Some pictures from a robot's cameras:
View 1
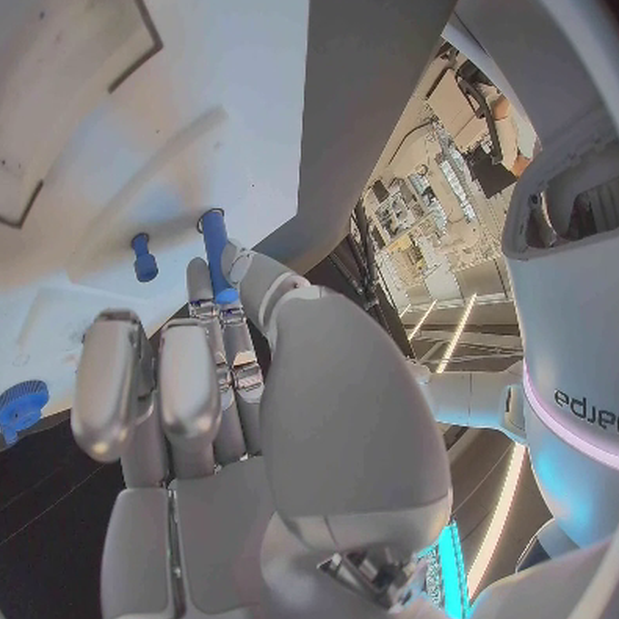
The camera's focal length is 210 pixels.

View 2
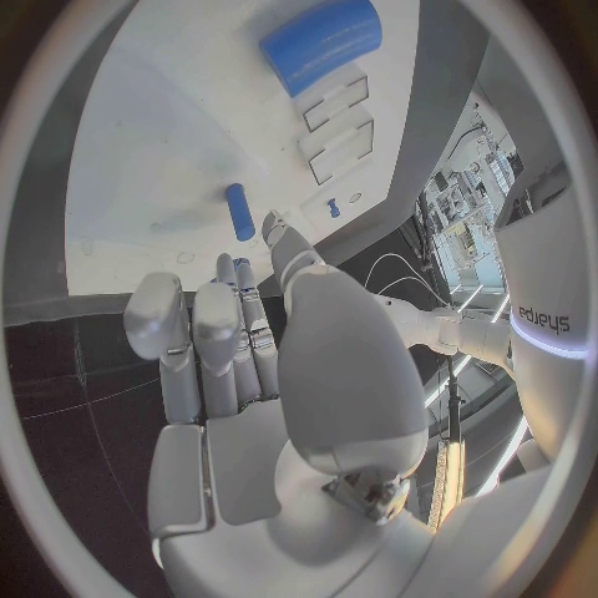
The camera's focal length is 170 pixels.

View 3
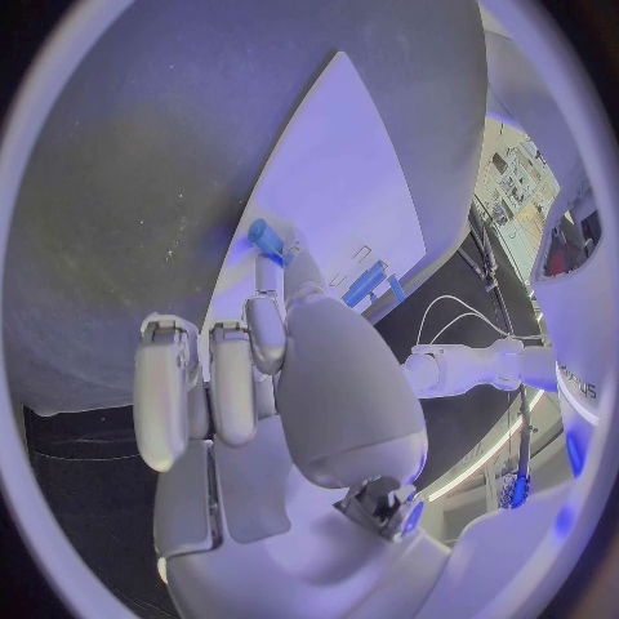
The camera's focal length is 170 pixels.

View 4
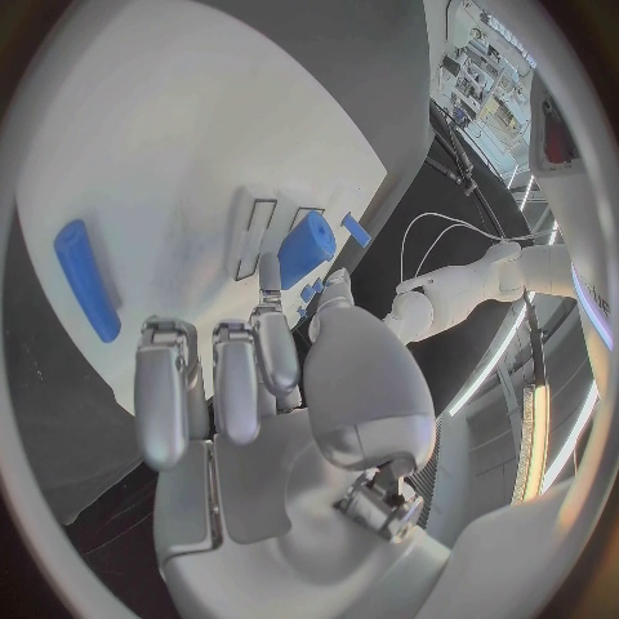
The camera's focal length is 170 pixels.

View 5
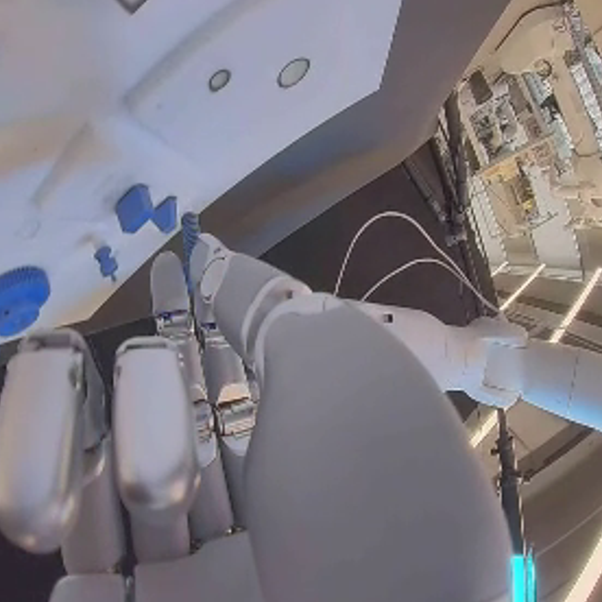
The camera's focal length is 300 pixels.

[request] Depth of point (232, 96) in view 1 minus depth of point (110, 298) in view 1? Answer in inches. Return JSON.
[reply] {"answer_in": -1.2}
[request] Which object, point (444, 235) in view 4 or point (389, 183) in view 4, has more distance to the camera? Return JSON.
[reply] {"answer": "point (444, 235) in view 4"}
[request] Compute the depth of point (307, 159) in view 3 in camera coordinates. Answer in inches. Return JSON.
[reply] {"answer_in": 3.4}
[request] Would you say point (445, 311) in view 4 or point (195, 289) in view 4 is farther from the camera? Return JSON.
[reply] {"answer": "point (445, 311) in view 4"}
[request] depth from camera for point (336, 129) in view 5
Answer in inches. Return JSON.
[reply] {"answer_in": 11.9}
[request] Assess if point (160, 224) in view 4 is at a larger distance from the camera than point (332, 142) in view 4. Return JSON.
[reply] {"answer": false}
